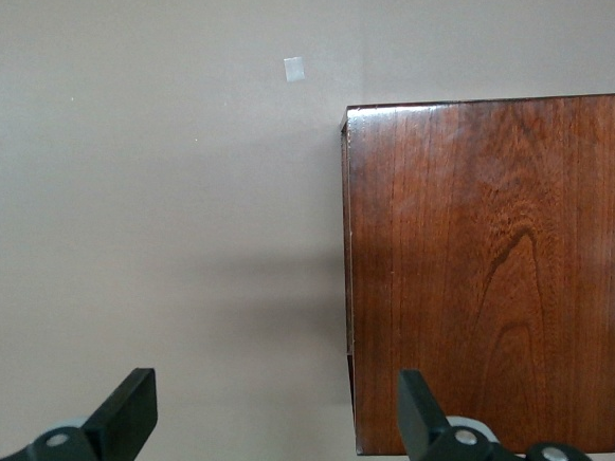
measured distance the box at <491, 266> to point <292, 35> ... 0.39 metres
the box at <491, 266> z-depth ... 0.38 metres
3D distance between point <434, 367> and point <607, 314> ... 0.17 metres
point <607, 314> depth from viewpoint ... 0.38 metres
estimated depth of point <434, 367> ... 0.40 metres
